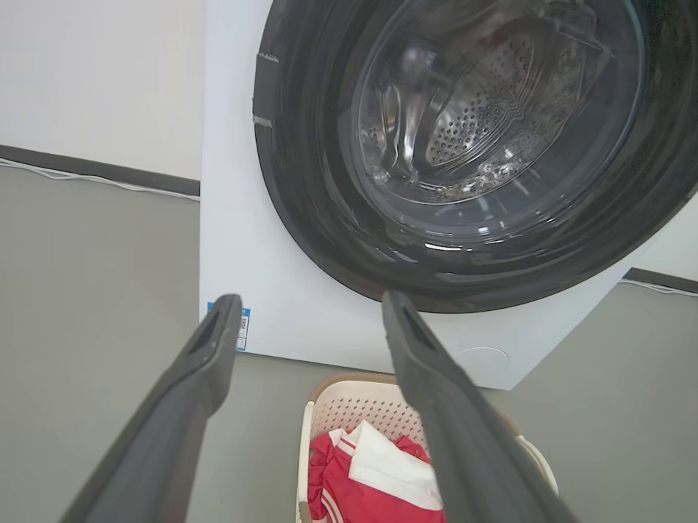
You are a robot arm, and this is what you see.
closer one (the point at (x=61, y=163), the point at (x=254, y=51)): the point at (x=254, y=51)
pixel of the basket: (x=347, y=410)
